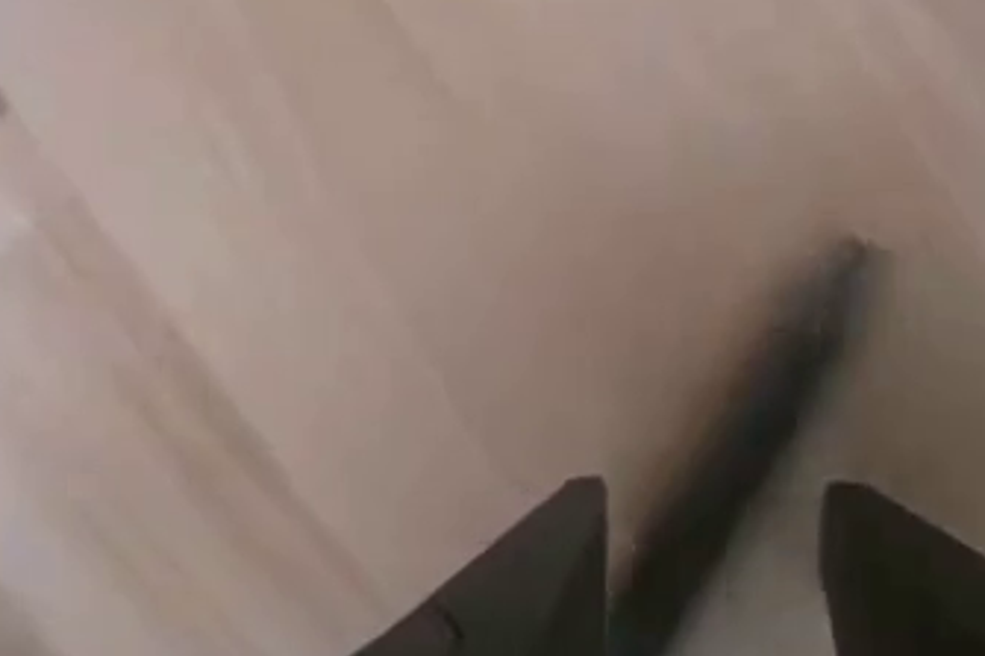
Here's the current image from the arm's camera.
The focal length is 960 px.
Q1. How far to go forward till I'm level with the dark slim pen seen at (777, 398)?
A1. 0.6 centimetres

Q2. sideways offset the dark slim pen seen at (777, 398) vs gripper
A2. right by 0.7 centimetres

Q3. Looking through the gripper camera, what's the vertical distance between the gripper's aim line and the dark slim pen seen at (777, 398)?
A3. up by 1.4 centimetres

